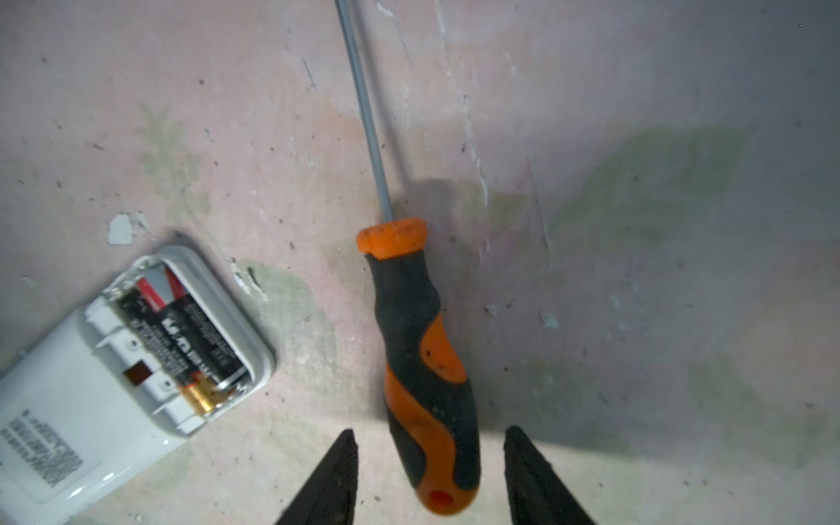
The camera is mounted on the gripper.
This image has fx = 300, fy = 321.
To center the thin metal screwdriver @ (357, 75) on the tool axis, the gripper moves 2 cm to the left and 10 cm up.
The z-distance from the camera to the thin metal screwdriver @ (357, 75) is 8 cm.
